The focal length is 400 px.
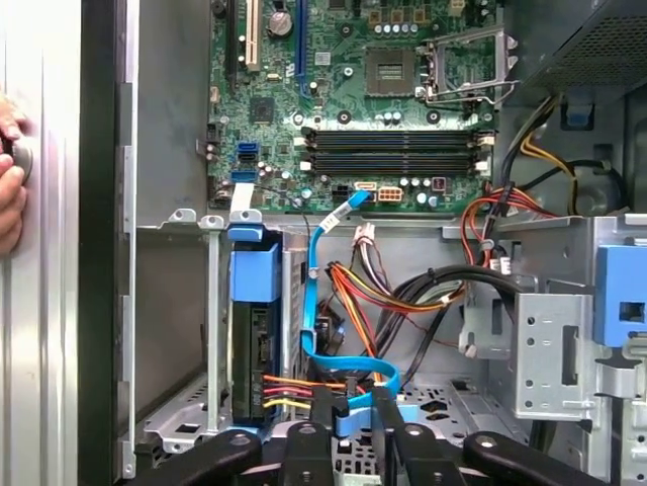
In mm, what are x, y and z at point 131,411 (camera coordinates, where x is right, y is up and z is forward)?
(-99, -84, 205)

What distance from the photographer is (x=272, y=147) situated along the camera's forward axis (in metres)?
0.347

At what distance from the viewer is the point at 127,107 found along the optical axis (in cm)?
20.2

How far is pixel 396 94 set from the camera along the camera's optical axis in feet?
1.096

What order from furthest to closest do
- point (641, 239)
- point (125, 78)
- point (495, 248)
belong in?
point (495, 248) > point (125, 78) > point (641, 239)

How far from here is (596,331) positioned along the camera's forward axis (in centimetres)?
18.3

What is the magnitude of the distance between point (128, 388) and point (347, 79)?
11.13 inches

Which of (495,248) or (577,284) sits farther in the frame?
(495,248)

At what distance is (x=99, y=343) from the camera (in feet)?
0.651

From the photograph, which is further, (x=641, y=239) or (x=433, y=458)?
(x=641, y=239)

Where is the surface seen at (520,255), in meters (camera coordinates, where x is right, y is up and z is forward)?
(0.135, -0.005, 0.273)

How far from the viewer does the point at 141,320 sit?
0.249 meters

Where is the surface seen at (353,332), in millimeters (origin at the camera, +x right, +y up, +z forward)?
(27, -75, 357)

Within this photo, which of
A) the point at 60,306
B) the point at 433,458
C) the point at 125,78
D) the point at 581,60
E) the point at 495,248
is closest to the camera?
the point at 433,458

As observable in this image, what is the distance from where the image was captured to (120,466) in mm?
204

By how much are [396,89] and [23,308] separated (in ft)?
1.350

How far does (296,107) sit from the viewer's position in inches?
13.59

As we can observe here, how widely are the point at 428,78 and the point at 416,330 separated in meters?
0.213

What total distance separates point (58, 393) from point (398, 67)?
44.3 centimetres

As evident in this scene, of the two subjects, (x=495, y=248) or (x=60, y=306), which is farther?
(x=60, y=306)

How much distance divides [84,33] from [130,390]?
0.181 m

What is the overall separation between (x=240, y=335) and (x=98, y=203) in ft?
0.322

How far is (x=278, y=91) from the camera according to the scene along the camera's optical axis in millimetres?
346
